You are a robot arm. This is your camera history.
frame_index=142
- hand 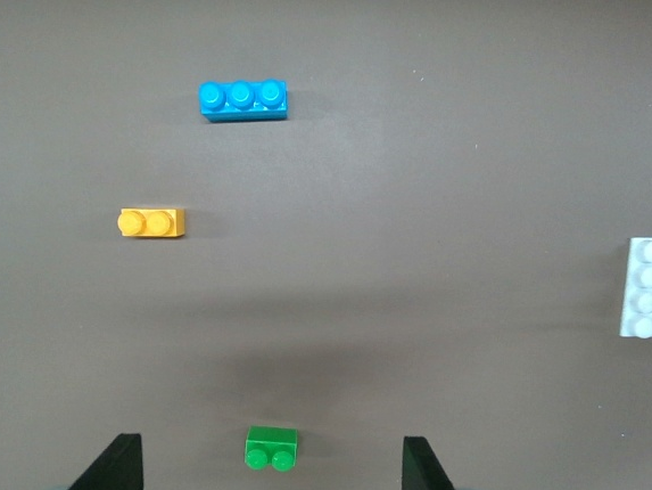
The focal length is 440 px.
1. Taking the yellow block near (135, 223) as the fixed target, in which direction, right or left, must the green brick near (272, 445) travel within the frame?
left
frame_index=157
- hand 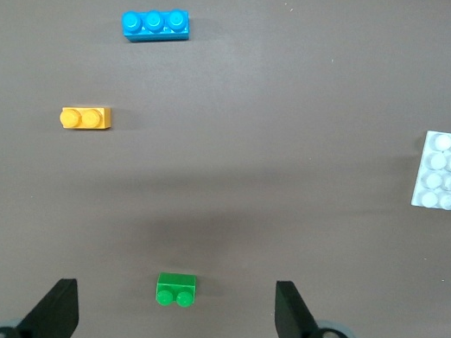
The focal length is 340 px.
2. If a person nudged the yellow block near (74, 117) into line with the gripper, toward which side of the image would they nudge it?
right
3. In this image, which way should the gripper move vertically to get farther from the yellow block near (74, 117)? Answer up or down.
down
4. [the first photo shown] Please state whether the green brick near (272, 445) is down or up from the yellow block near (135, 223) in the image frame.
down
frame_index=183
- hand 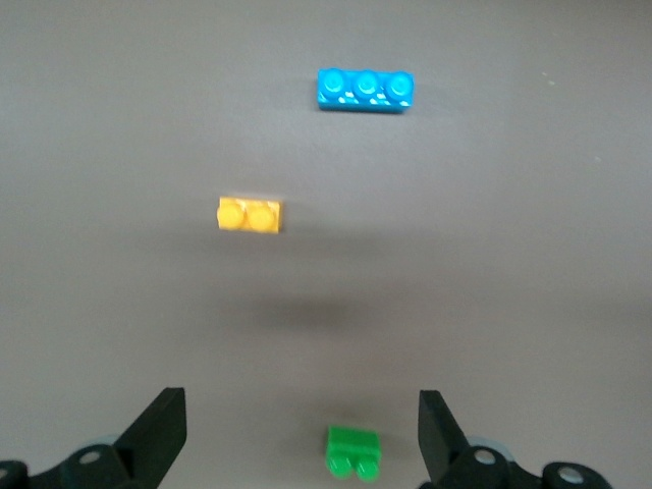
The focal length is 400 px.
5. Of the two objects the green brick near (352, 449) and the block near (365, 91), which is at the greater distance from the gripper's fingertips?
the green brick
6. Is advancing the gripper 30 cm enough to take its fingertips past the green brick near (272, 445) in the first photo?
no
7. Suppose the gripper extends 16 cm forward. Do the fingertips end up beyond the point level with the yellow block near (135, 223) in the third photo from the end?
no
